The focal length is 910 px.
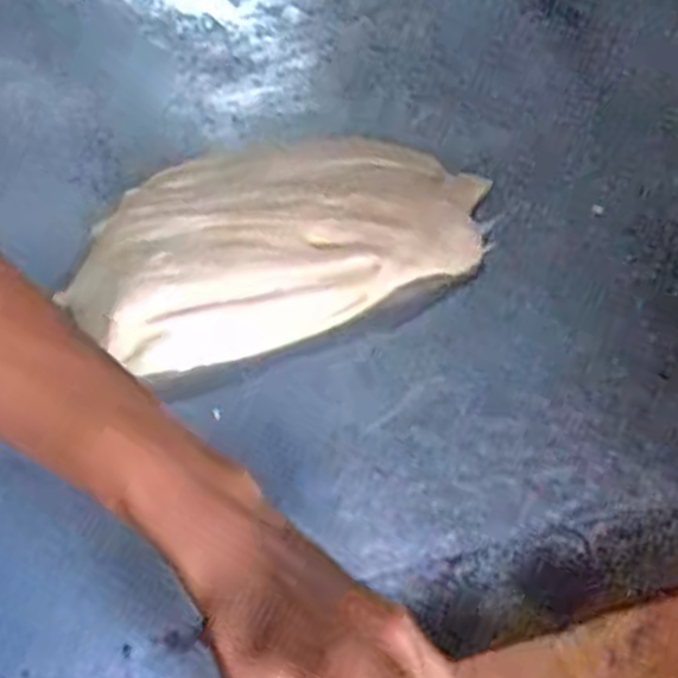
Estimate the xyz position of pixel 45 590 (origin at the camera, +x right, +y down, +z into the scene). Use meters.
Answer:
(-0.160, 0.138, 0.489)

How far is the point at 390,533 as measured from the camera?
505 mm

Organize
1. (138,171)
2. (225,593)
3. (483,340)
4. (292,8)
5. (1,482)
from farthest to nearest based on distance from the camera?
1. (292,8)
2. (138,171)
3. (483,340)
4. (1,482)
5. (225,593)

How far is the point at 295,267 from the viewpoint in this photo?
1.870 ft

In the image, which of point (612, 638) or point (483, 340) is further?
point (483, 340)

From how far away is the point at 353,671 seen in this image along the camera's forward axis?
1.090 feet

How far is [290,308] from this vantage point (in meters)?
0.566

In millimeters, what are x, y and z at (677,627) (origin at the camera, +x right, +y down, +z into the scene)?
(174, 148, 477)

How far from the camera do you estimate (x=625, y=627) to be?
1.554ft

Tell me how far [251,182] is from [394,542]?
0.827ft

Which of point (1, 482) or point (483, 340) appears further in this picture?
point (483, 340)

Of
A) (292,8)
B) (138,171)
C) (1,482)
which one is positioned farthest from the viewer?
(292,8)

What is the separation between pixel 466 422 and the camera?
546 millimetres

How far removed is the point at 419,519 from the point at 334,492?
0.050 m

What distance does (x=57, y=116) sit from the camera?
26.67 inches

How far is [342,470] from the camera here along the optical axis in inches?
20.58

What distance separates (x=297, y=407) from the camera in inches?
21.25

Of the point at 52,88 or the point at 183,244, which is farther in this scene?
the point at 52,88

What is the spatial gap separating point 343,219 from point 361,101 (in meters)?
0.148

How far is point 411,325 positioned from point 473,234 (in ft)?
0.241

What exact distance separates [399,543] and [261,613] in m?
0.156

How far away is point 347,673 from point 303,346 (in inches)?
10.30

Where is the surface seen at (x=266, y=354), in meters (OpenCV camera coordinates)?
(-0.045, 0.010, 0.559)
